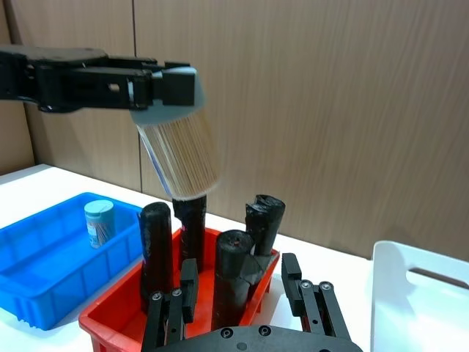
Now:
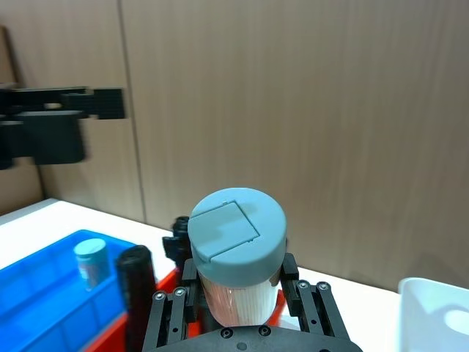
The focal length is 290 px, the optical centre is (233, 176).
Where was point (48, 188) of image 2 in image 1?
[40, 154]
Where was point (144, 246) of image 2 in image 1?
[163, 203]
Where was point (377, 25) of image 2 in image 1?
[374, 23]
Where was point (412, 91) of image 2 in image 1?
[397, 84]
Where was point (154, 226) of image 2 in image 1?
[150, 195]
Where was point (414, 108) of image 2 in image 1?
[398, 99]
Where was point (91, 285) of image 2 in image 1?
[99, 241]
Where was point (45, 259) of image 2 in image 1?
[54, 216]
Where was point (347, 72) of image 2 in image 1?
[344, 62]
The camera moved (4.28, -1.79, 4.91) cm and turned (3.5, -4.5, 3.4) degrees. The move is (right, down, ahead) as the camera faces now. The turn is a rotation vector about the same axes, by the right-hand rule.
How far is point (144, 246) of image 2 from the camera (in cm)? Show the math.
Match in image 1: (163, 203)
Lens distortion: small
Corrected for the turn = (163, 203) rotated by (-3.5, 4.5, -3.4) degrees = (188, 224)
Disparity in x = 188 − 144 = 44 px
Pixels from centre = 188 − 233 = -45 px
Depth = (focal length × move right − pixels from centre × move ahead) / disparity = (290 × 4.28 − (-45) × 4.91) / 44 = (1241.2 − (-220.95)) / 44 = 1462.15 / 44 = 33.2 cm
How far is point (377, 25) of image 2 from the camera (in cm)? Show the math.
Match in image 1: (374, 23)
Lens distortion: small
Corrected for the turn = (374, 23) rotated by (-3.5, 4.5, -3.4) degrees = (389, 31)
Disparity in x = 389 − 377 = 12 px
Pixels from centre = 389 − 233 = 156 px
Depth = (focal length × move right − pixels from centre × move ahead) / disparity = (290 × 4.28 − 156 × 4.91) / 12 = (1241.2 − 765.96) / 12 = 475.24 / 12 = 39.6 cm
